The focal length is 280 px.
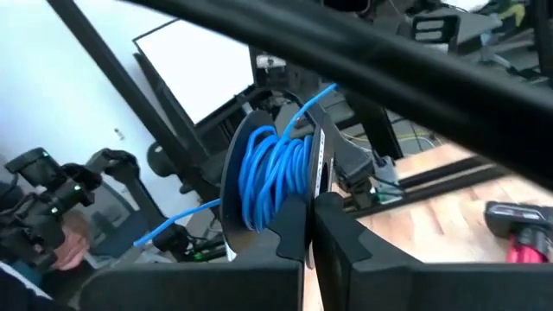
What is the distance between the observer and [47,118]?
2.345 m

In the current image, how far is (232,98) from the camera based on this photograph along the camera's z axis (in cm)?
295.8

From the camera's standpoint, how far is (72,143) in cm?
244.0

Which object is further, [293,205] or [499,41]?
[499,41]

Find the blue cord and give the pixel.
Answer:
(263, 176)

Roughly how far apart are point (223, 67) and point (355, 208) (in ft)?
8.424

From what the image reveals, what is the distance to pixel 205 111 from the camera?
9.107 ft

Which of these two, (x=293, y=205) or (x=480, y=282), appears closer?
(x=480, y=282)

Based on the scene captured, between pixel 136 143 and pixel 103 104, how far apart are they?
46.1 centimetres

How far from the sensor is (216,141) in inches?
115.71

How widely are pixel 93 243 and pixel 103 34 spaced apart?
6.670 feet

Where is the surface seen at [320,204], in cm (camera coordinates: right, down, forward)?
(1.3, 1.6, 9.1)

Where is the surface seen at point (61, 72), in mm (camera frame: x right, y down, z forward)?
(-1920, -726, 2405)

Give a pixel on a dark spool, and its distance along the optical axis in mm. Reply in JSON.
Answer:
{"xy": [315, 173], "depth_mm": 103}

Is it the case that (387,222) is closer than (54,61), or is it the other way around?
(387,222)

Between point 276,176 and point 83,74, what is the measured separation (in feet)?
10.164

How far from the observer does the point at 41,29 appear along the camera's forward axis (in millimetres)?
2340

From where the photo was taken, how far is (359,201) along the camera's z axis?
26.51 inches

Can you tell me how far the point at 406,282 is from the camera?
0.119ft
